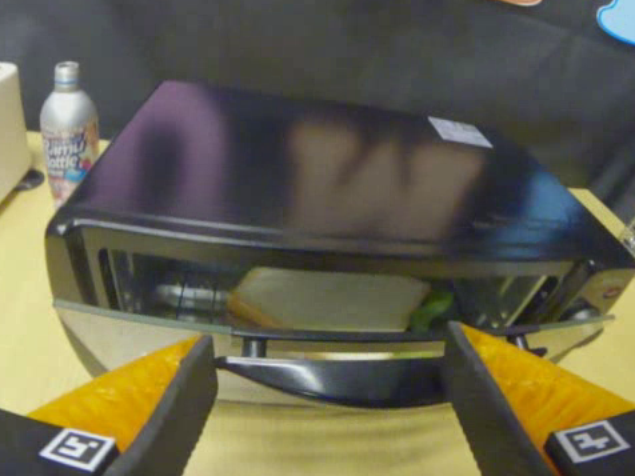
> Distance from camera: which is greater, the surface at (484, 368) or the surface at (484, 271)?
The surface at (484, 271) is the more distant one.
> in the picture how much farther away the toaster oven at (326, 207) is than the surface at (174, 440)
Roughly 0.105 m.
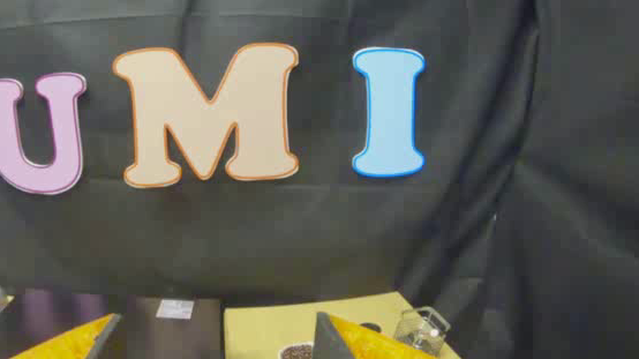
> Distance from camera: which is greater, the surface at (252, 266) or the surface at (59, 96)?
The surface at (252, 266) is the more distant one.
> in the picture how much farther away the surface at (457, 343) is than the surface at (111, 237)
Roughly 0.340 m.
